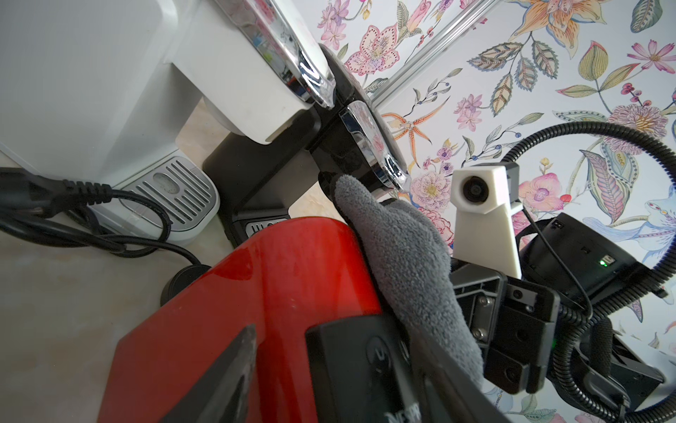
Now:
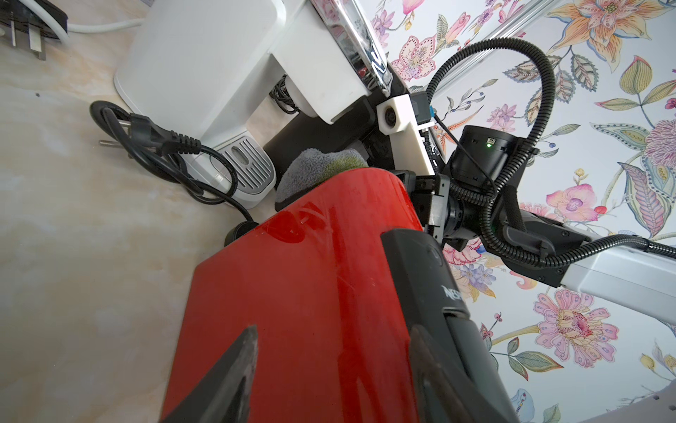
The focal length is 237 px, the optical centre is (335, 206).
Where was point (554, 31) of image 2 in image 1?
[514, 17]
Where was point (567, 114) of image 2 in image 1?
[530, 102]
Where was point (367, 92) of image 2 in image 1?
[304, 105]
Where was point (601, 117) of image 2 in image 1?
[562, 105]
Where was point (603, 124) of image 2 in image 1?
[565, 112]
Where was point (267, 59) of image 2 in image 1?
[168, 69]
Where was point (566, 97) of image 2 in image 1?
[529, 85]
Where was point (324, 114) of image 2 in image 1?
[253, 134]
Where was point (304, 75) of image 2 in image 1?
[220, 88]
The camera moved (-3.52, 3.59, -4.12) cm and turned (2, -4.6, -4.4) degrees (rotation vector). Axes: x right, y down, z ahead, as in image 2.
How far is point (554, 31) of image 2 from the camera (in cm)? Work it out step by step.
In image 1: (514, 17)
Lens distortion: small, but non-square pixels can throw off triangulation
Depth ~ 63.7 cm
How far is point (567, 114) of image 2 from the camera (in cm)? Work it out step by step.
In image 1: (530, 102)
Lens distortion: small, but non-square pixels can throw off triangulation
Depth ~ 59.8 cm
